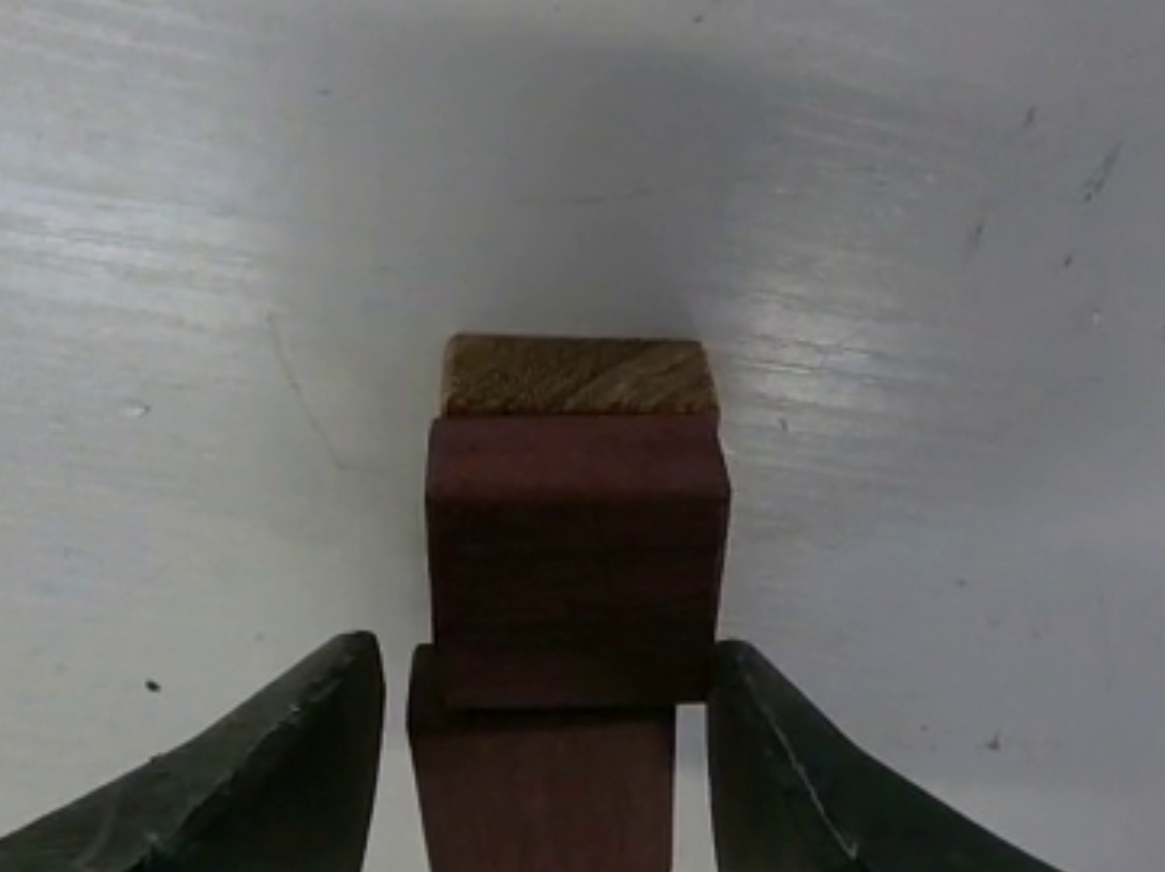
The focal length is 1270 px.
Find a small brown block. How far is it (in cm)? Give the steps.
Position in the image: (529, 796)
Edges: (416, 769), (671, 769)
Apparent size = 671 - 416 = 255 px
True size ≈ 2.9 cm
Distance = focal length × true size / apparent size = 1270 × 2.9 / 255 = 14.4 cm
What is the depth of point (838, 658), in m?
0.18
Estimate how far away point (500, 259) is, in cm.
13.7
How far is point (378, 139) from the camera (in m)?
0.13
